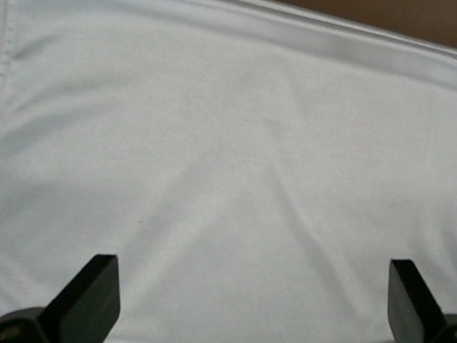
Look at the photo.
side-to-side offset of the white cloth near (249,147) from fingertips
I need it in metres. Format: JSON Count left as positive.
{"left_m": 0.024}
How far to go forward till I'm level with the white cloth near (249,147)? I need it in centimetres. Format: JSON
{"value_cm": 29.9}
